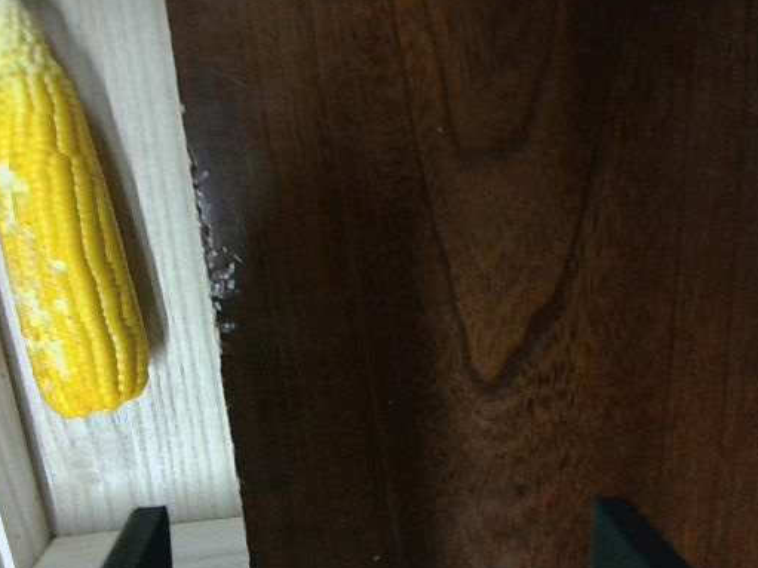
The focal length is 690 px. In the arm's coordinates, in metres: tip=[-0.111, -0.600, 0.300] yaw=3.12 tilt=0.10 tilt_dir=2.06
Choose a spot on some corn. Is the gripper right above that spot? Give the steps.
Corn: at (61, 246)
Going straight down, the gripper lands at: (344, 377)
Offset right in the picture: about -0.113 m
Offset up in the picture: about 0.044 m
Picture right, in the arm's axes = (cos(yaw), sin(yaw)) = (cos(3.12), sin(3.12)) = (-1.000, 0.022)
Picture up, in the arm's axes = (-sin(yaw), cos(yaw)) = (-0.022, -1.000)
Move = offset right * picture right + offset up * picture up = -0.113 * (-1.000, 0.022) + 0.044 * (-0.022, -1.000) = (0.112, -0.046) m
Goal = tip + move = (-0.111, -0.600) + (0.112, -0.046) = (0.001, -0.646) m
Distance to move = sqrt(0.112^2 + (-0.046)^2) = 0.121 m
Lined up (within 0.02 m)? 0.121 >= 0.02, so no
